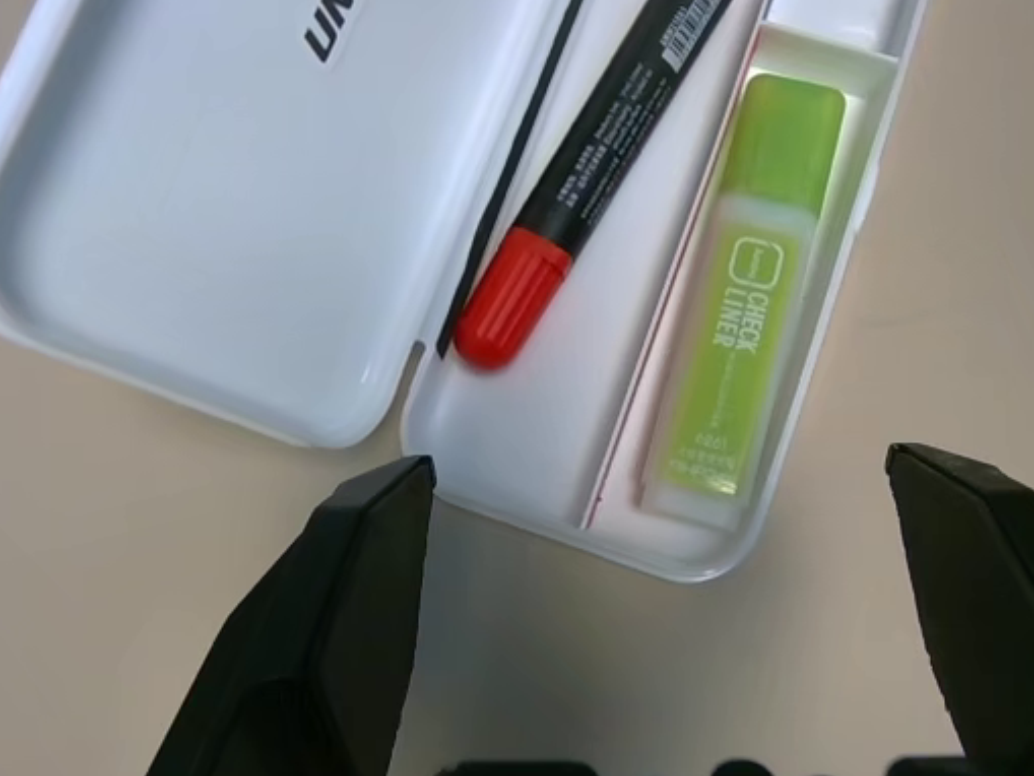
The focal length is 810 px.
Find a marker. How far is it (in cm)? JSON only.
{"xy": [569, 202], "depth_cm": 19.0}
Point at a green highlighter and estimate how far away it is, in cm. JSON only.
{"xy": [699, 476], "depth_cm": 18.2}
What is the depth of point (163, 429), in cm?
19.7
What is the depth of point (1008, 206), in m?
0.21
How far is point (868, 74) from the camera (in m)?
0.21
